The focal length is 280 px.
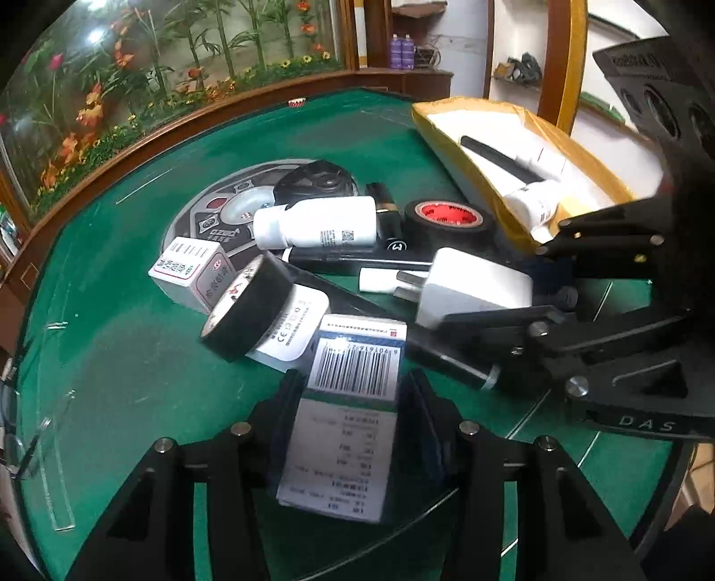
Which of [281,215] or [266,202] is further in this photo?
[266,202]

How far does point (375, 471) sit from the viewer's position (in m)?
0.07

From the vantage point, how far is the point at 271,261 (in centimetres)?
12.5

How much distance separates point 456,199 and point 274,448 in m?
0.24

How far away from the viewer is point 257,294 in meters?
0.12

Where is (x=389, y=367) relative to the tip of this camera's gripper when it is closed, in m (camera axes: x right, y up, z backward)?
(0.012, 0.012, 0.037)

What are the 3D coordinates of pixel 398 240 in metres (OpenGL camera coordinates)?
(0.027, 0.039, -0.170)

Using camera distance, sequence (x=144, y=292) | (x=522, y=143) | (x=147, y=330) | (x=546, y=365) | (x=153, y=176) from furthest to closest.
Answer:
(x=153, y=176) → (x=522, y=143) → (x=144, y=292) → (x=147, y=330) → (x=546, y=365)

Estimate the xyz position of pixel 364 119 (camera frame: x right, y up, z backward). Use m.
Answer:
(0.016, 0.302, -0.384)

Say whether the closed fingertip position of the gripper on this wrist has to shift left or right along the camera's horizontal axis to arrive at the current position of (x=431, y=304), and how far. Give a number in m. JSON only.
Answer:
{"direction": "right", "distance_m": 0.035}

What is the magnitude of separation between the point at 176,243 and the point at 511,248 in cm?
22.3

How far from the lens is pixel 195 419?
12.3 centimetres

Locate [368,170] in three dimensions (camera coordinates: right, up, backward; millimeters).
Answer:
(13, 137, -264)

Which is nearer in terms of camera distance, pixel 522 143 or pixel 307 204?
pixel 307 204

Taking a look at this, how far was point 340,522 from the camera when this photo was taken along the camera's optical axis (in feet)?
0.30

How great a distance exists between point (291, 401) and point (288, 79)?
144.2 centimetres

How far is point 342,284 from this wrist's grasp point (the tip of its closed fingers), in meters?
0.06

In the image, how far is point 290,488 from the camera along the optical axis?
0.227ft

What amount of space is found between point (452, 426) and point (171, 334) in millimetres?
177

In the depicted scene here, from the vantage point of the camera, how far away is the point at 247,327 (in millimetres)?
114

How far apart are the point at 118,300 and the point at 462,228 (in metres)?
0.29

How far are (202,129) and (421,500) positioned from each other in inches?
53.19

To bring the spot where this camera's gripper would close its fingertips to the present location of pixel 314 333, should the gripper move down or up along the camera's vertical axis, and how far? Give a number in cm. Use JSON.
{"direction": "up", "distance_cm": 2.1}

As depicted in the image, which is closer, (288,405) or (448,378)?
(288,405)

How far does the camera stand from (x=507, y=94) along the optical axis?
0.93 meters

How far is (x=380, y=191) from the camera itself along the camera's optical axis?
8.03 inches

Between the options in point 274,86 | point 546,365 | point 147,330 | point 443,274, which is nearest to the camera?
point 546,365
